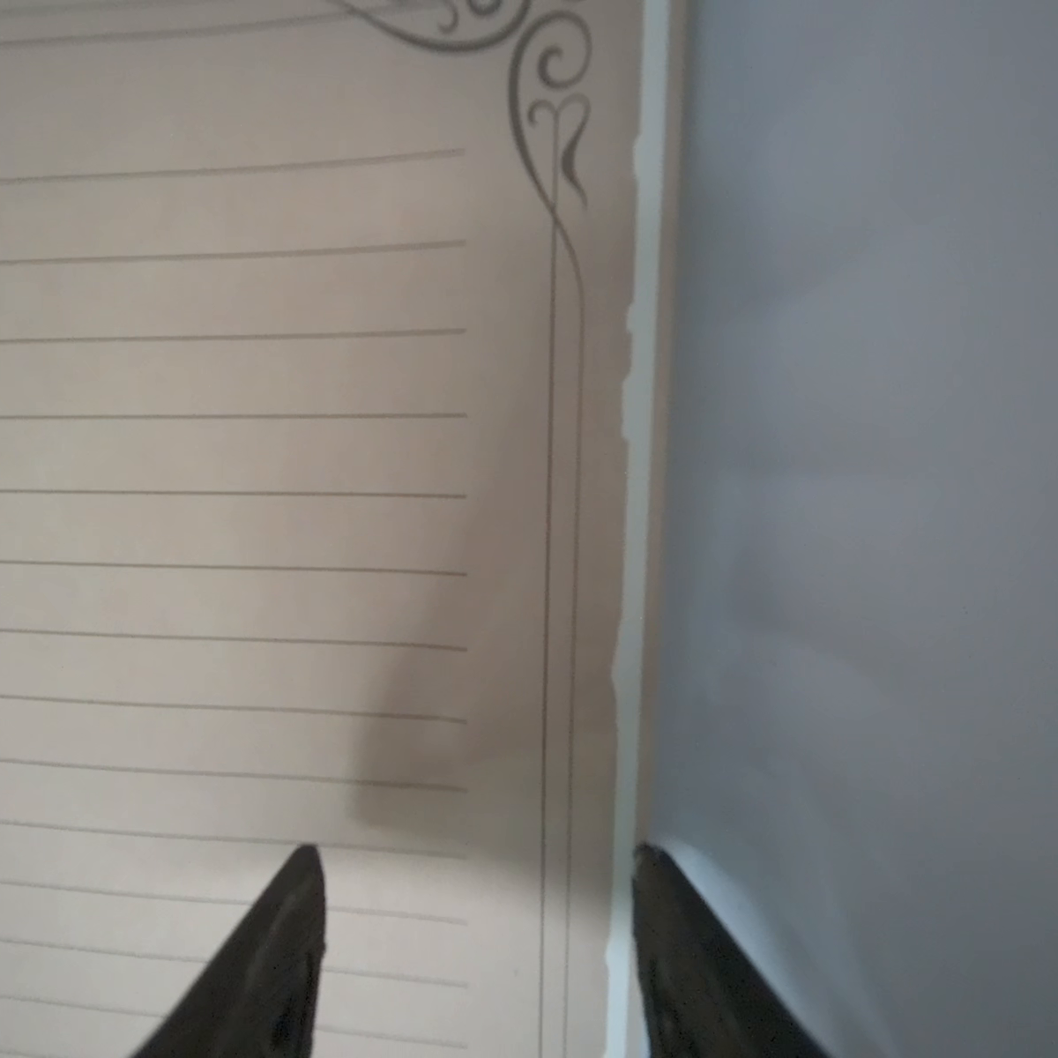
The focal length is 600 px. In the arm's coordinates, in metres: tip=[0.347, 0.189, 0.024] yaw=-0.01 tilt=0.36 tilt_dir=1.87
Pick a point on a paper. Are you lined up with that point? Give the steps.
Paper: pixel (138, 306)
Where the gripper would land: (484, 840)
Gap right in the picture ≈ -0.057 m
Gap up in the picture ≈ 0.083 m
Picture right, in the arm's axes = (cos(yaw), sin(yaw)) = (cos(-0.01), sin(-0.01)) = (1.000, -0.010)
Picture up, in the arm's axes = (-sin(yaw), cos(yaw)) = (0.010, 1.000)
Move = gap right × picture right + gap up × picture up = -0.057 × (1.000, -0.010) + 0.083 × (0.010, 1.000) = (-0.056, 0.084) m
Target = tip + move = (0.347, 0.189) + (-0.056, 0.084) = (0.291, 0.273) m
Length of the move = √((-0.056)² + 0.084²) = 0.101 m
Lined up (within 0.02 m)? 0.101 ≥ 0.02, so no
